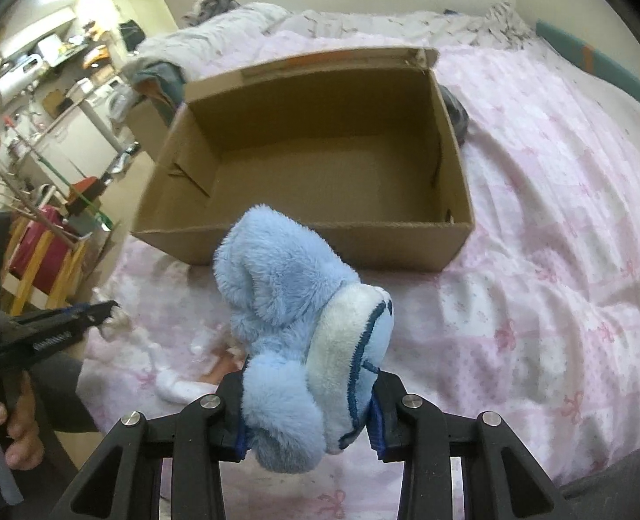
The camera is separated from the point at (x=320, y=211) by two hundred eighty-two millimetres.
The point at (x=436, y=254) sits one hundred ninety-one millimetres from the camera.
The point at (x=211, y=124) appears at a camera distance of two hundred ninety-eight millimetres.
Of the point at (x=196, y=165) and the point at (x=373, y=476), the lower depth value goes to the point at (x=373, y=476).
